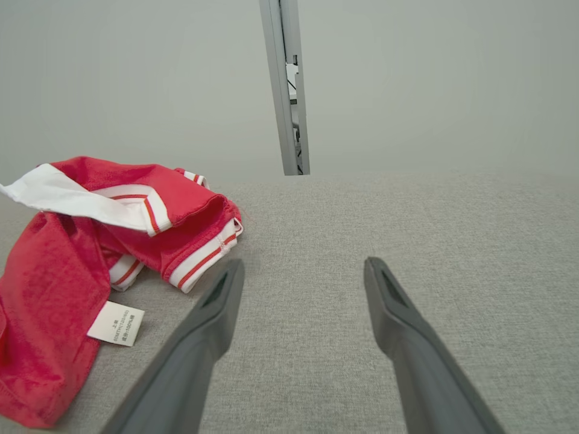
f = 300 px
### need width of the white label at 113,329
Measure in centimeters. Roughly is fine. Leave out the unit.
3

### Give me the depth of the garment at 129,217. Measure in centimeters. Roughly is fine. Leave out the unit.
21

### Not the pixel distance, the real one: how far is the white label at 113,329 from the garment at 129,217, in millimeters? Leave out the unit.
78

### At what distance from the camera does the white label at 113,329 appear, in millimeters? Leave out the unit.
201

